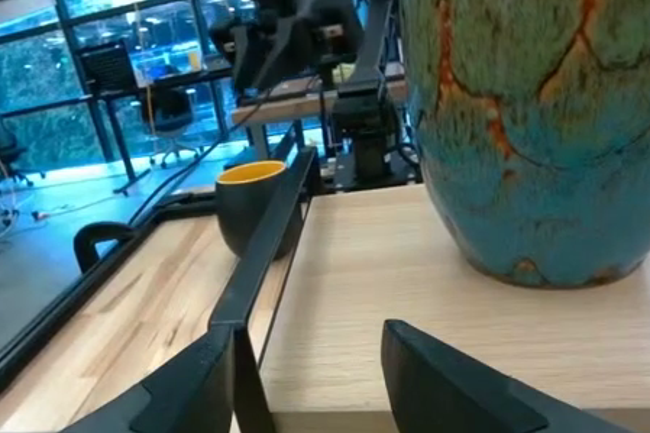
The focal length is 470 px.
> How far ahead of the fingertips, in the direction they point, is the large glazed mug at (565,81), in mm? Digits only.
29
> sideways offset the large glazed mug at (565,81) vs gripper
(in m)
0.066 right
